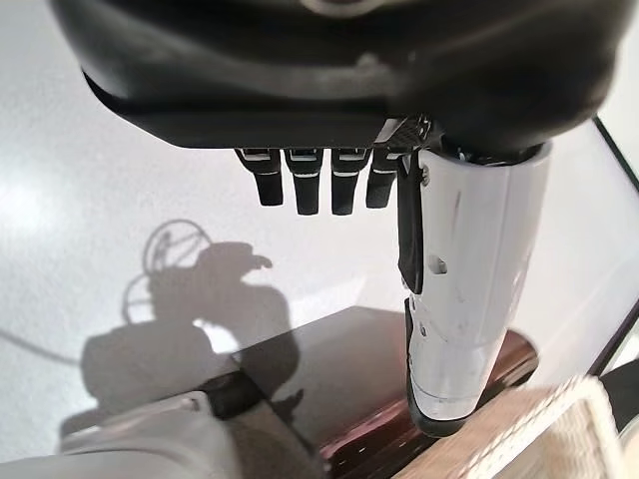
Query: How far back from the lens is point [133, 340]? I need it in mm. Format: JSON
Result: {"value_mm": 487}
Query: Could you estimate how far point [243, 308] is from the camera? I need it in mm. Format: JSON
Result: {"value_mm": 547}
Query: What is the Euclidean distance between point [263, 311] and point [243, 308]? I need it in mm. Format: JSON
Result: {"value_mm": 34}
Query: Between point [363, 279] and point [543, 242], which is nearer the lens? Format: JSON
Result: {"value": "point [363, 279]"}
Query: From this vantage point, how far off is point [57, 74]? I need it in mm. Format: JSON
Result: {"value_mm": 575}
